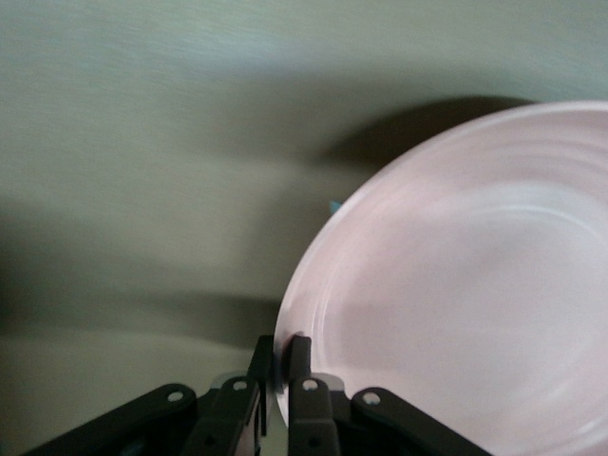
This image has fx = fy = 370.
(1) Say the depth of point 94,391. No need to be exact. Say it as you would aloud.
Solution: Eight inches
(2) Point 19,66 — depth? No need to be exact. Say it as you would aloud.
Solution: Five inches
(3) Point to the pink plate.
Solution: 455,286
